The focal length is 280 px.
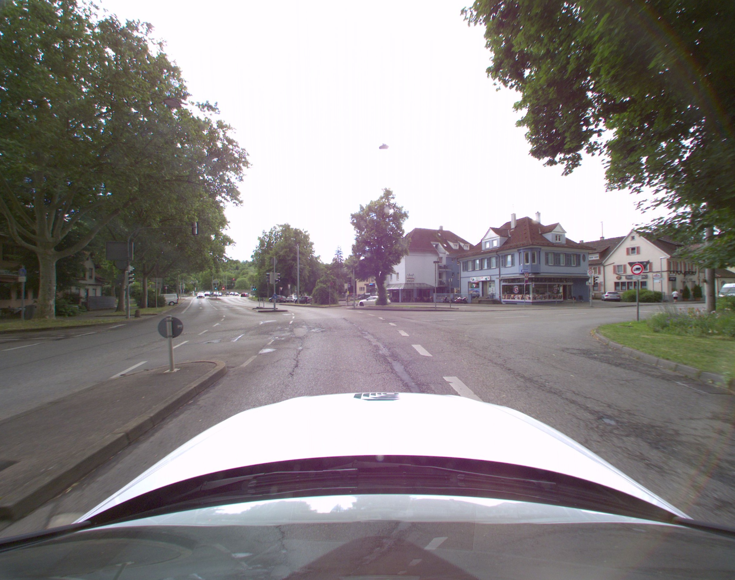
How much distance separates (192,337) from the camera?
34.2ft

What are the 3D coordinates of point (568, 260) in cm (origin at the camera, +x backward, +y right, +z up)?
(-3562, 2534, 349)

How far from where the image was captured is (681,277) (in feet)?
129

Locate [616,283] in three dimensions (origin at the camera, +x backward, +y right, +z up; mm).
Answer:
(-43810, 38888, 725)

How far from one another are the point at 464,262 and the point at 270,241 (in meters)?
53.7

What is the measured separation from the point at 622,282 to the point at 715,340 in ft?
147

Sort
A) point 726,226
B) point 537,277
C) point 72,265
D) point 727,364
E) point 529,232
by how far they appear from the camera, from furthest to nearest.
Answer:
point 529,232 → point 537,277 → point 72,265 → point 726,226 → point 727,364

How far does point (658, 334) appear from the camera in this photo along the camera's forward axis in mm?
9854

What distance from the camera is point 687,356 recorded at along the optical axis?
598cm

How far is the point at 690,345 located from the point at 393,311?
672 inches

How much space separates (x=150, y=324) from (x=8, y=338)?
493 cm

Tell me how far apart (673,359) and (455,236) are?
53.3 m

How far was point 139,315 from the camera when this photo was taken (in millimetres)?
20816

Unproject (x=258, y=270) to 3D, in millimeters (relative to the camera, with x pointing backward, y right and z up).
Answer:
(-78642, -32608, 5019)

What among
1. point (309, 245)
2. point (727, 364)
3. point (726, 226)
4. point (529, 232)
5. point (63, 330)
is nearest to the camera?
point (727, 364)

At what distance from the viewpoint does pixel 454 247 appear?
5273 centimetres

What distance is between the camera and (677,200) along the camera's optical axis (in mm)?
6146

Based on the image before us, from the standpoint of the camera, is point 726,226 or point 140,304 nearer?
point 726,226

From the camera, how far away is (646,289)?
125 ft

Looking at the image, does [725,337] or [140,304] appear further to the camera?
[140,304]

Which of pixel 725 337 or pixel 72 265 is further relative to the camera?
pixel 72 265

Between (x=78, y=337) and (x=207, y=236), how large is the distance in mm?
18164

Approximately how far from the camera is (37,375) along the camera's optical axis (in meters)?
5.77
